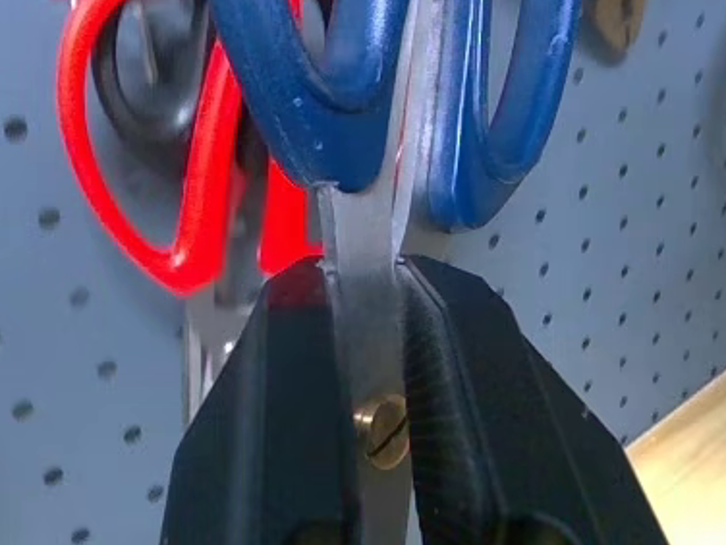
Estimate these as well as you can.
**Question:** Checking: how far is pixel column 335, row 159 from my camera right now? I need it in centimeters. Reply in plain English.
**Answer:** The scene depth at pixel column 335, row 159 is 8.4 cm.

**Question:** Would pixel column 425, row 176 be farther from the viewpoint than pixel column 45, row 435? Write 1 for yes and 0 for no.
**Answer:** 0

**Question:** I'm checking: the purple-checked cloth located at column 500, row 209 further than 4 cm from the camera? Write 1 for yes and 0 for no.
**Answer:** There isn't a purple-checked cloth in this view.

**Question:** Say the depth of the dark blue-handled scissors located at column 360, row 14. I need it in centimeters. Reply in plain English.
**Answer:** The distance from the camera to the dark blue-handled scissors located at column 360, row 14 is 8.7 cm.

